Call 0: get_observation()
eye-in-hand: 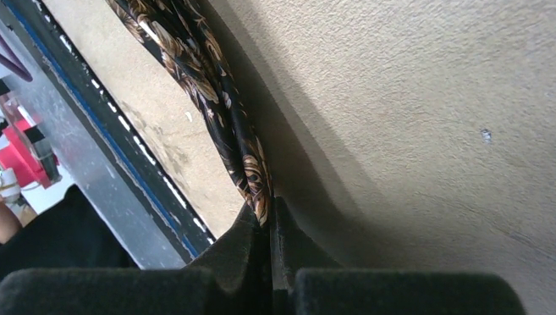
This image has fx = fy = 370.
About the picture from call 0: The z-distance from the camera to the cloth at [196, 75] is 11.4 cm.
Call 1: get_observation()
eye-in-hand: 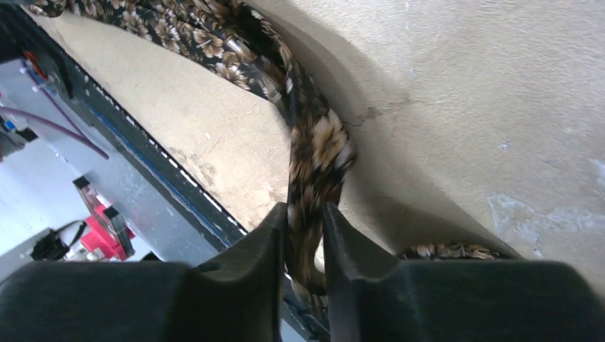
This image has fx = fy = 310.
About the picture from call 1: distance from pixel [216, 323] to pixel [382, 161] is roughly 12.9 cm
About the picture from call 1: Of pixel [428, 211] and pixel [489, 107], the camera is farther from pixel [428, 211].
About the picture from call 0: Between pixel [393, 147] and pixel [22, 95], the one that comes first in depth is pixel [393, 147].
